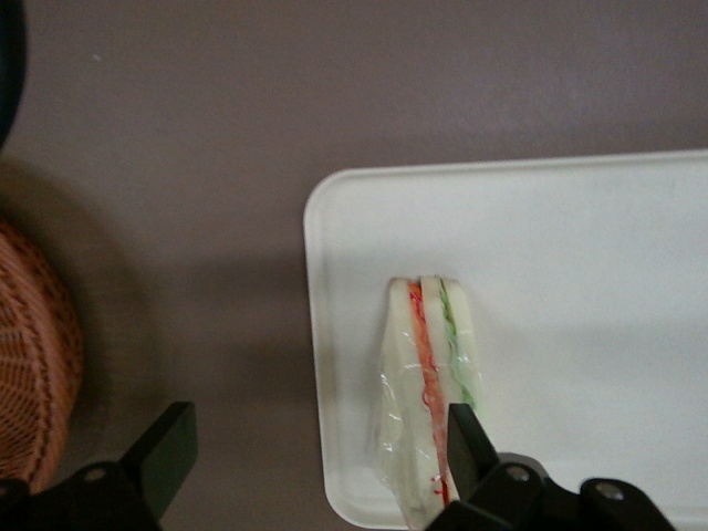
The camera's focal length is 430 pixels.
real distance the surface at (128, 23) to the surface at (152, 316) = 19.8 centimeters
depth of the surface at (116, 148) = 29.3 centimeters
larger camera distance the surface at (134, 311) or the surface at (516, 117) = the surface at (134, 311)
the surface at (173, 66) depth value = 27.8 centimeters
camera-to-surface at (152, 316) distance = 31.5 centimeters
direct distance the surface at (336, 250)–the surface at (516, 117) = 13.9 centimeters
depth at the surface at (128, 23) = 27.5 centimeters
the surface at (336, 250) observed depth = 28.9 centimeters
